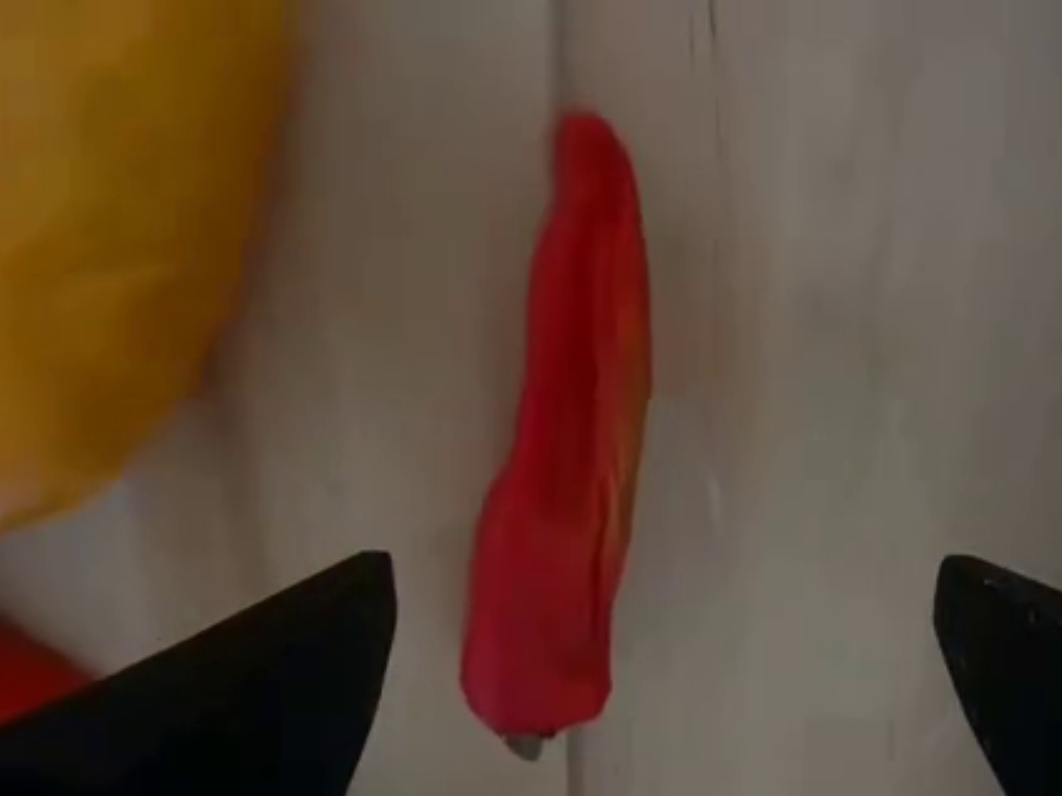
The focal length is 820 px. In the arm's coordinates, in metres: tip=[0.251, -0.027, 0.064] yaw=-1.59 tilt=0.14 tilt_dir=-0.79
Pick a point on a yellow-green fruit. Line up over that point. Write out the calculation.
Yellow-green fruit: at (46, 131)
Going straight down, the gripper lands at: (634, 489)
Offset right in the picture ≈ -0.084 m
Offset up in the picture ≈ 0.061 m
Picture right, in the arm's axes = (cos(yaw), sin(yaw)) = (cos(-1.59), sin(-1.59)) = (-0.019, -1.000)
Picture up, in the arm's axes = (-sin(yaw), cos(yaw)) = (1.000, -0.019)
Move = offset right × picture right + offset up × picture up = -0.084 × (-0.019, -1.000) + 0.061 × (1.000, -0.019) = (0.063, 0.083) m
Target = tip + move = (0.251, -0.027) + (0.063, 0.083) = (0.314, 0.056) m
Distance to move = √(0.063² + 0.083²) = 0.104 m
Already lined up (within 0.02 m)? 0.104 ≥ 0.02, so no
